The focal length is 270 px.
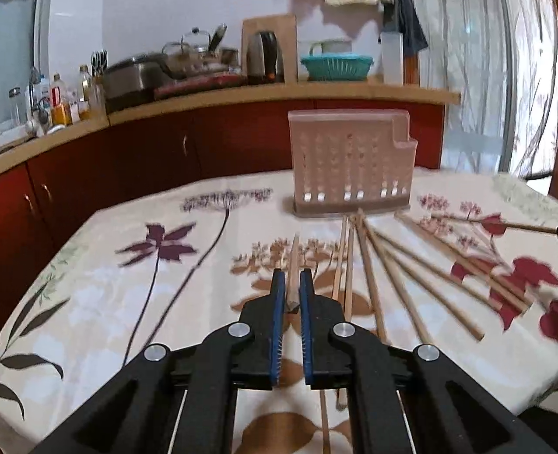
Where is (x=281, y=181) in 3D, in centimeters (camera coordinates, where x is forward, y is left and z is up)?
(54.7, -0.5, 9.3)

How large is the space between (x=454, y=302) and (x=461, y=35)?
1605 millimetres

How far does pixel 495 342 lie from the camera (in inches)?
6.46

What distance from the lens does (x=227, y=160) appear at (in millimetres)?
788

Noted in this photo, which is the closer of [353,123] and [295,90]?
[353,123]

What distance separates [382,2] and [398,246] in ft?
3.73

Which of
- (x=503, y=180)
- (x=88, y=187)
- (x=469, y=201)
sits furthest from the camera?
(x=88, y=187)

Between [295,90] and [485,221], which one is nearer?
[485,221]

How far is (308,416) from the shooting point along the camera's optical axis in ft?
0.50

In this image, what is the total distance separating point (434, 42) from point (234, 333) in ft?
5.42

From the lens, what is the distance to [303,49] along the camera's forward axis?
1035 mm

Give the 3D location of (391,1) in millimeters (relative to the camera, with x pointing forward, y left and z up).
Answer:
(772, -471, 951)

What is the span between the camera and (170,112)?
0.73 meters

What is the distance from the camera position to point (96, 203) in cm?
76.9

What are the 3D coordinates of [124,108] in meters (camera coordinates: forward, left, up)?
(0.900, 0.644, 0.473)

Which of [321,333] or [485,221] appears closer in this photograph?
[321,333]

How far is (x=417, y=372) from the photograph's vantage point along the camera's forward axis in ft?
0.18

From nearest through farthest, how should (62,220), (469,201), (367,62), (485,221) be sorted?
(485,221)
(469,201)
(62,220)
(367,62)

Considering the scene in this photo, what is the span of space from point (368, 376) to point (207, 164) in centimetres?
82.3

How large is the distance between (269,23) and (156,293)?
1.23m

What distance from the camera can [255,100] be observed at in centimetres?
66.8

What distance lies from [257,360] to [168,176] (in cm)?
89.1

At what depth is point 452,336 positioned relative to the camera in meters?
0.18
